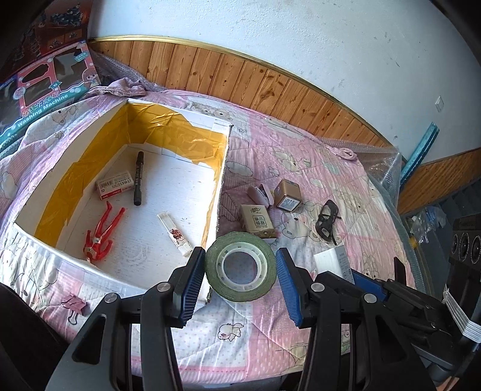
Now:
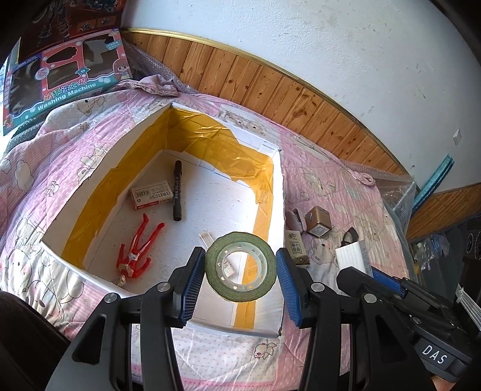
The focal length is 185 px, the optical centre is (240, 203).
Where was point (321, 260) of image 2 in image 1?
[294, 234]
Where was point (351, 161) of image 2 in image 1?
[328, 137]
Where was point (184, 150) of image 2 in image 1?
[145, 141]
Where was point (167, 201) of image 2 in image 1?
[129, 188]
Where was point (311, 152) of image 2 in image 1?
[284, 132]
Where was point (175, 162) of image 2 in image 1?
[138, 153]
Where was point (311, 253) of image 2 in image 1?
[282, 228]
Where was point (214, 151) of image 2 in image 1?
[171, 137]
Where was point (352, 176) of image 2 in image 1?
[331, 152]
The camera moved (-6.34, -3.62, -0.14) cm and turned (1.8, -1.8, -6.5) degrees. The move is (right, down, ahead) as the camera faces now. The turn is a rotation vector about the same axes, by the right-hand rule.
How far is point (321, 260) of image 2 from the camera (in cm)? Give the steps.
In image 1: (294, 234)
Lens distortion: too large to triangulate
Depth by eye ≈ 36.9 cm
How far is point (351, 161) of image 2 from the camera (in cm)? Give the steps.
In image 1: (328, 137)
Lens distortion: too large to triangulate
Depth by eye ≈ 78.5 cm
